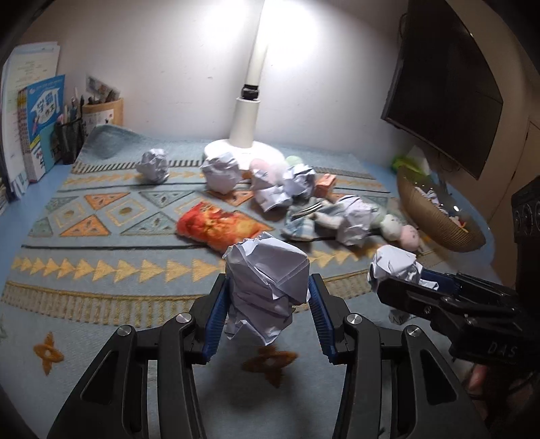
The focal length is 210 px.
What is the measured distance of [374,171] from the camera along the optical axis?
533mm

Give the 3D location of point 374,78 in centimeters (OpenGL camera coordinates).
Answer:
(28.9, 39.7, -40.0)

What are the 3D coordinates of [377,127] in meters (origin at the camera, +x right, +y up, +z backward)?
(0.329, 0.294, -0.507)

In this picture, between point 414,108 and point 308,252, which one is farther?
point 414,108

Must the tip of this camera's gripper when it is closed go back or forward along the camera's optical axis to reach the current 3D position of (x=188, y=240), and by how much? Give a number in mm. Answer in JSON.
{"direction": "forward", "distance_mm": 79}

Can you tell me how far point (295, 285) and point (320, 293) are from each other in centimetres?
1.3

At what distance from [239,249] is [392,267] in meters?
0.11

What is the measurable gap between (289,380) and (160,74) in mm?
520

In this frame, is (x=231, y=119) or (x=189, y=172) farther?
(x=231, y=119)

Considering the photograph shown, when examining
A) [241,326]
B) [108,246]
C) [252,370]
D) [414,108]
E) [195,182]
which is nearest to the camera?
[241,326]

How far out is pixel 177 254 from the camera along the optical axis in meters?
0.19

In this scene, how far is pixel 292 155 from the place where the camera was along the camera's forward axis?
46.2 cm

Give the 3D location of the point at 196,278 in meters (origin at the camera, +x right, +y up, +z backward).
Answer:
(-0.065, -0.049, -0.177)

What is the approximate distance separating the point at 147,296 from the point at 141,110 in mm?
398

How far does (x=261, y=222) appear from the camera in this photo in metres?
0.26

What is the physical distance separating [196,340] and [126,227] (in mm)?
197

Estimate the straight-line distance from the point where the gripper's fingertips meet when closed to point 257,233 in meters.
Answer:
0.10

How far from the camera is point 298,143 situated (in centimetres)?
49.3

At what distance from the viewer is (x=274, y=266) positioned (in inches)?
3.91

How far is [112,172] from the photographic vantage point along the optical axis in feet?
0.91

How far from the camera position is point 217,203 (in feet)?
0.88

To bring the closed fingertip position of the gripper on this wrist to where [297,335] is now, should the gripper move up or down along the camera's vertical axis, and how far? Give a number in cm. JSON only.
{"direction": "down", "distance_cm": 5.7}

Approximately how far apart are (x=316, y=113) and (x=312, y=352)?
1.625ft

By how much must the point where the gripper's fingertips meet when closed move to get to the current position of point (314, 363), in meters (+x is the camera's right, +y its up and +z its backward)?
(0.038, -0.075, -0.006)

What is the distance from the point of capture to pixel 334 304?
0.279 ft

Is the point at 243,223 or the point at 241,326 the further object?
the point at 243,223

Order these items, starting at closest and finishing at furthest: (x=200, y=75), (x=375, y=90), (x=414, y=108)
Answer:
1. (x=200, y=75)
2. (x=414, y=108)
3. (x=375, y=90)
